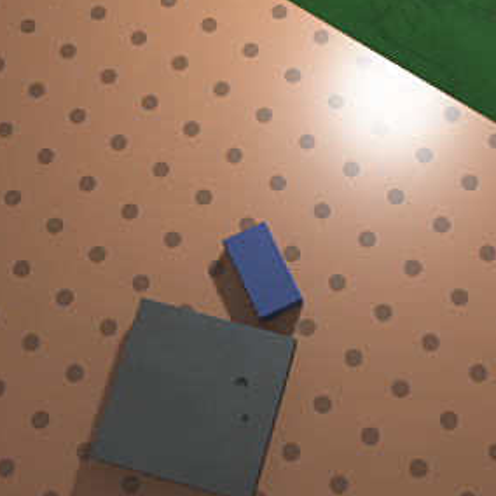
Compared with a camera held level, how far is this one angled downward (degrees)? Approximately 73°
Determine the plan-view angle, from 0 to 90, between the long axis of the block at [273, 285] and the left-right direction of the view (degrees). Approximately 65°
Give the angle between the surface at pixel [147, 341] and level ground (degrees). Approximately 0°
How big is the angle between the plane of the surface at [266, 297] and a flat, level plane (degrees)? Approximately 0°
